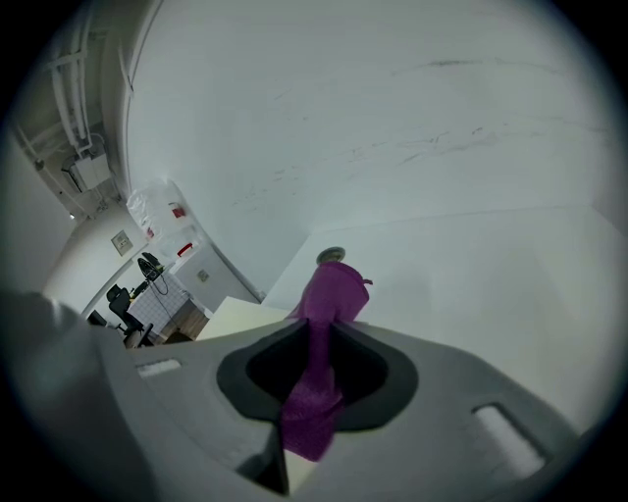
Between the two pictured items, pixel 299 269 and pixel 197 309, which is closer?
pixel 299 269

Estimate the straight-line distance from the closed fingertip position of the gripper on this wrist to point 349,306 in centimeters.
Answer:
3.7

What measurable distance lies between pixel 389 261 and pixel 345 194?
189 millimetres

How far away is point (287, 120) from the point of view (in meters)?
0.275

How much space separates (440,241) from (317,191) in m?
0.299

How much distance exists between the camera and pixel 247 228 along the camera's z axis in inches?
23.15

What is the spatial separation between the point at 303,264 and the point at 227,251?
2.262 feet

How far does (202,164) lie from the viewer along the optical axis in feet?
1.504

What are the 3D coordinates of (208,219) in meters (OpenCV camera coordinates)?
(-0.575, -0.152, 0.685)

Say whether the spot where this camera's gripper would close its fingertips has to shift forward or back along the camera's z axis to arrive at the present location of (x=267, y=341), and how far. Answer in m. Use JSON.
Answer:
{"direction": "back", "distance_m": 0.037}

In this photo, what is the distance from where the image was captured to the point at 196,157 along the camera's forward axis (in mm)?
446

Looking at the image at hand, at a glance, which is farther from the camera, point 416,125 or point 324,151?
point 324,151

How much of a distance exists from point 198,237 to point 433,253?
113.1 cm

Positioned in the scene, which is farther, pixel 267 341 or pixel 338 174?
pixel 338 174

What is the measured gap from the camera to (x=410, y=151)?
0.229m

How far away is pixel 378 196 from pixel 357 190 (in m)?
0.049

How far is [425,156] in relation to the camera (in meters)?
0.221

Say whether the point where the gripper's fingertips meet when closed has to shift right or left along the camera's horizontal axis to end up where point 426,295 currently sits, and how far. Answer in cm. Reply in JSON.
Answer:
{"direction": "right", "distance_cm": 16.4}

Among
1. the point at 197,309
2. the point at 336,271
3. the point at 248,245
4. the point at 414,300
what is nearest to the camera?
the point at 336,271

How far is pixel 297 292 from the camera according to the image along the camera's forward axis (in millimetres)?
289

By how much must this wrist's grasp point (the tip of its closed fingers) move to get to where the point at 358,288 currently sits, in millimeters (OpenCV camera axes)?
(44, -17, 16)

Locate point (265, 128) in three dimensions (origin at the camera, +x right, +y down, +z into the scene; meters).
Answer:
(-0.128, -0.301, 0.305)

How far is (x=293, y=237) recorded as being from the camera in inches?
20.11

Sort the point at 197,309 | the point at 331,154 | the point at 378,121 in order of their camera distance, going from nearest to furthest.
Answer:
the point at 378,121 → the point at 331,154 → the point at 197,309

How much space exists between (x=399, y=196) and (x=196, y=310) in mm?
2801

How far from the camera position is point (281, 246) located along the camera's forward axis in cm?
57.0

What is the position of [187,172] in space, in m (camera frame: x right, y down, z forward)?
(-0.603, -0.356, 0.522)
